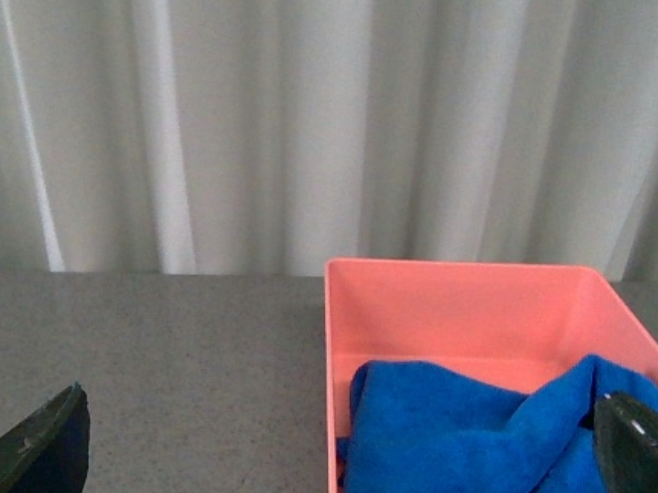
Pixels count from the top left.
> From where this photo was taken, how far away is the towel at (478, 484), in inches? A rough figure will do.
Around 15 in
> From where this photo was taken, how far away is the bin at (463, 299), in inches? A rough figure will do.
Around 23 in
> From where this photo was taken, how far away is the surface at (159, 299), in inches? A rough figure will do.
Around 27 in
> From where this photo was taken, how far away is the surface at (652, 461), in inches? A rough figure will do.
Around 3 in
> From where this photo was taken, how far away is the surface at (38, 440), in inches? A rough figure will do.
Around 3 in
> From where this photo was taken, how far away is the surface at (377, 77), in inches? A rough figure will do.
Around 26 in
